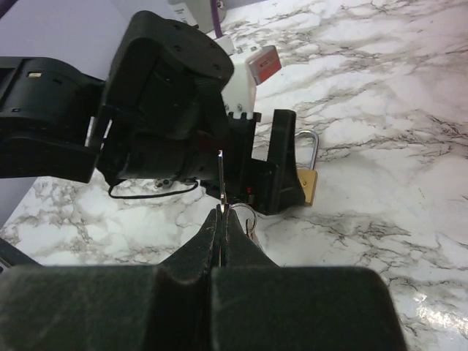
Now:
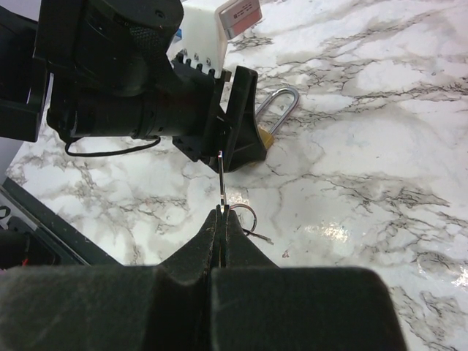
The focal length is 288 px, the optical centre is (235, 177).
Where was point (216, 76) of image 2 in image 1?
moved
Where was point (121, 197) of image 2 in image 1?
[117, 249]
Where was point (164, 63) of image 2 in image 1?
moved
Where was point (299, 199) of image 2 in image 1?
[283, 239]
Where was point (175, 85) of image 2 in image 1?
moved
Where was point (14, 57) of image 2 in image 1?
moved
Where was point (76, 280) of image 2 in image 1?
on the gripper
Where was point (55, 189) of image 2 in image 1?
[49, 246]
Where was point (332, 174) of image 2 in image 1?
[310, 215]
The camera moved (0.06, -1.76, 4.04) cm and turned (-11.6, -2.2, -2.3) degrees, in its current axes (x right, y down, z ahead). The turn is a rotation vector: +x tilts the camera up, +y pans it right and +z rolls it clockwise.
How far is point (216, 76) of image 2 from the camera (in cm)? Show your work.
Match in image 1: it moved, so can't triangulate
Depth ≈ 24.3 cm
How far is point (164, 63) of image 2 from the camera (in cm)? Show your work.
Match in image 1: it moved, so can't triangulate
Depth ≈ 18.4 cm
